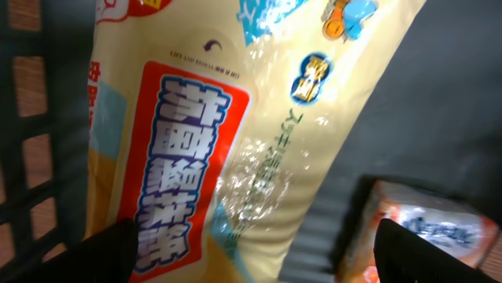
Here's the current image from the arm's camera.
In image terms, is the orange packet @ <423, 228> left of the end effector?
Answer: Nope
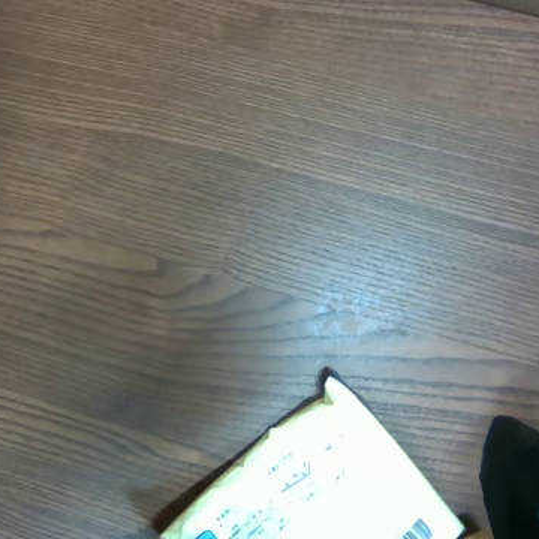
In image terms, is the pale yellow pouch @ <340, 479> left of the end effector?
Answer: Nope
